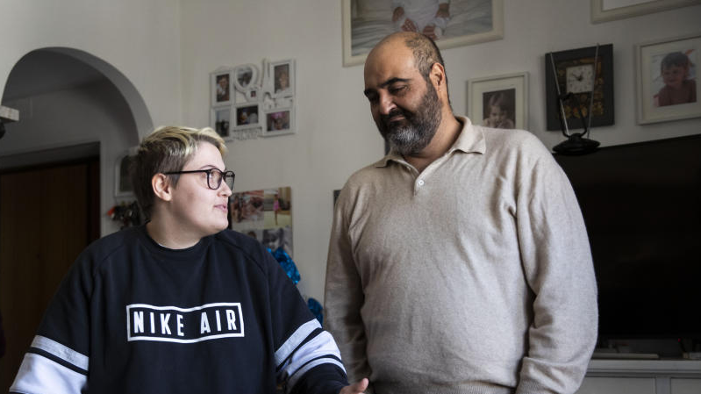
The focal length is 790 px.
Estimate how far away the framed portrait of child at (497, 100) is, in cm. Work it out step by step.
Opposite edges: (467, 100), (528, 100)
True size ≈ 28.8 cm
Apparent size = 528 − 467 = 61 px
Distance = focal length × true size / apparent size = 790 × 28.8 / 61 = 373.0 cm
